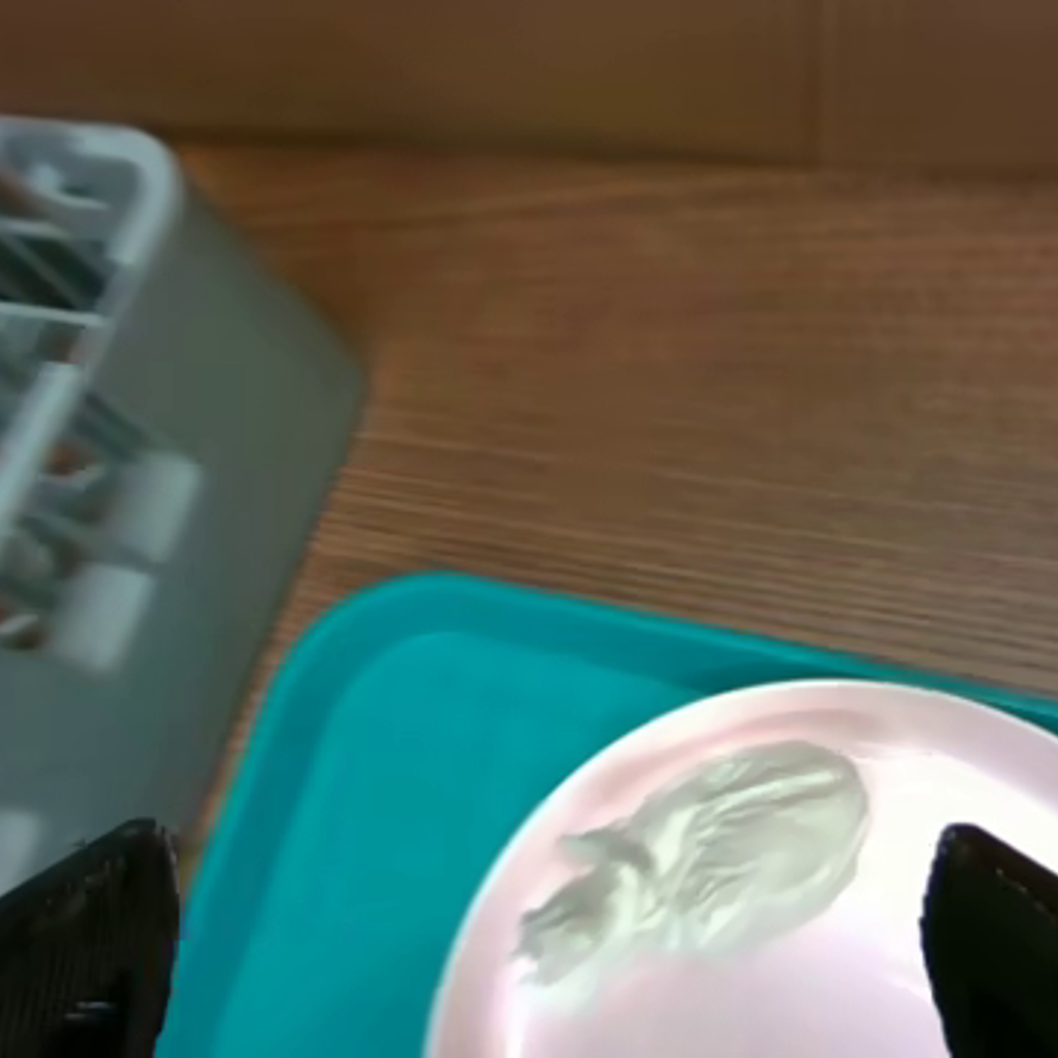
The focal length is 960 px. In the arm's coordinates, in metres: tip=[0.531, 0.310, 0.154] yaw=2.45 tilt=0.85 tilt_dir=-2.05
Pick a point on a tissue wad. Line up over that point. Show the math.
Tissue wad: at (703, 856)
Going straight down, the gripper lands at: (684, 906)
Offset right in the picture ≈ 0.005 m
Offset up in the picture ≈ 0.009 m
Picture right, in the arm's axes = (cos(yaw), sin(yaw)) = (cos(2.45), sin(2.45)) = (-0.770, 0.638)
Picture up, in the arm's axes = (-sin(yaw), cos(yaw)) = (-0.638, -0.770)
Move = offset right · picture right + offset up · picture up = 0.005 · (-0.770, 0.638) + 0.009 · (-0.638, -0.770) = (-0.010, -0.004) m
Goal = tip + move = (0.531, 0.310) + (-0.010, -0.004) = (0.521, 0.306) m
Length of the move = √((-0.010)² + (-0.004)²) = 0.011 m
Lined up to begin with (within 0.02 m)? 0.011 < 0.02, so yes
